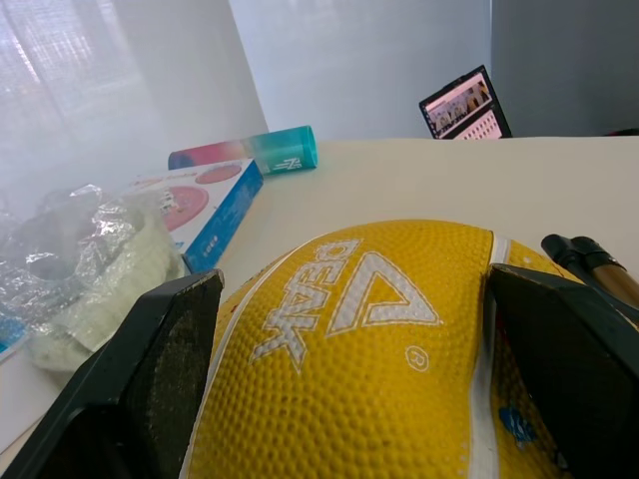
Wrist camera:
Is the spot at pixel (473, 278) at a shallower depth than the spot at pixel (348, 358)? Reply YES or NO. NO
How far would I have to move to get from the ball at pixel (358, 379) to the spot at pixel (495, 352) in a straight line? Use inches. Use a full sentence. The 3D distance between the ball at pixel (358, 379) and the spot at pixel (495, 352) comes to 1.5 inches.
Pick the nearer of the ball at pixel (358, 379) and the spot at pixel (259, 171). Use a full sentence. Of the ball at pixel (358, 379) and the spot at pixel (259, 171), the one in front from the camera's view is the ball at pixel (358, 379).
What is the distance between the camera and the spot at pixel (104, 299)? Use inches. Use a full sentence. Relative to the camera, the spot at pixel (104, 299) sits at a depth of 11.1 inches.
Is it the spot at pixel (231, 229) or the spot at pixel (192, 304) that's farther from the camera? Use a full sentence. Seen from the camera, of the spot at pixel (231, 229) and the spot at pixel (192, 304) the further one is the spot at pixel (231, 229).
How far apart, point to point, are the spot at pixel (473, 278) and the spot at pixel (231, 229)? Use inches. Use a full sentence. From the spot at pixel (473, 278) to the spot at pixel (231, 229) it is 15.1 inches.
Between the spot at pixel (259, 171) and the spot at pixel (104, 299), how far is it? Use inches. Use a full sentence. The distance of the spot at pixel (104, 299) from the spot at pixel (259, 171) is about 12.4 inches.
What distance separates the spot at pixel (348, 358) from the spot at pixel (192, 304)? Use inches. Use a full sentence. The spot at pixel (348, 358) and the spot at pixel (192, 304) sit about 1.4 inches from each other.
